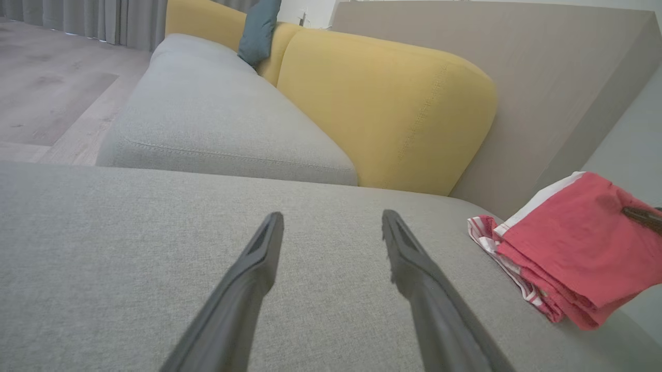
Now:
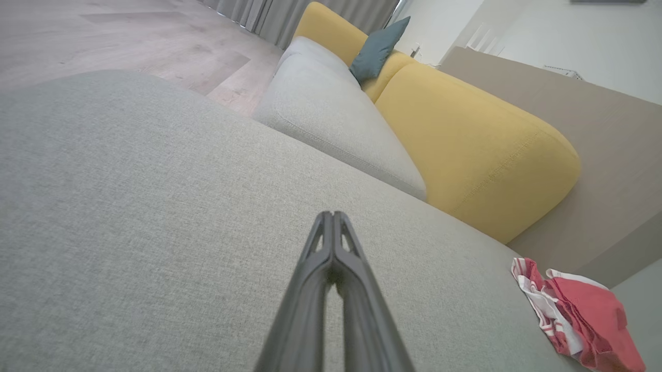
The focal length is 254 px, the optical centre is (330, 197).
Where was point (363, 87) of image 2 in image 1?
[259, 71]
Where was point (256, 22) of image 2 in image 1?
[117, 32]
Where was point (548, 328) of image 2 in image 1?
[533, 297]
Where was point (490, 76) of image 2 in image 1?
[381, 24]
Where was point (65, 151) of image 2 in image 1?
out of view
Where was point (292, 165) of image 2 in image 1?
[103, 230]
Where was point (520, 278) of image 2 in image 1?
[482, 240]
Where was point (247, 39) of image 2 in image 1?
[111, 53]
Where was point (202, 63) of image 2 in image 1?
[50, 98]
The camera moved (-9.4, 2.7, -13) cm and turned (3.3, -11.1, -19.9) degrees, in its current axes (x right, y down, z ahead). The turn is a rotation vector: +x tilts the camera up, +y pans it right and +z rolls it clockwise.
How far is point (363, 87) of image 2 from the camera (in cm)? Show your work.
In image 1: (259, 71)
Lens distortion: small
Corrected for the turn = (259, 71) rotated by (-3.3, 11.1, 19.9) degrees = (352, 83)
Parallax in x = 352 - 363 = -11 px
Pixels from centre = 352 - 330 = 22 px
Depth = (focal length * move right - pixels from centre * move ahead) / parallax = (254 * (-9.4) - 22 * (-13)) / (-11) = (-2387.6 - (-286)) / (-11) = -2101.6 / (-11) = 191.1 cm
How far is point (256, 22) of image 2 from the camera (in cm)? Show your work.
In image 1: (117, 32)
Lens distortion: too large to triangulate
Estimated depth ≈ 306.8 cm
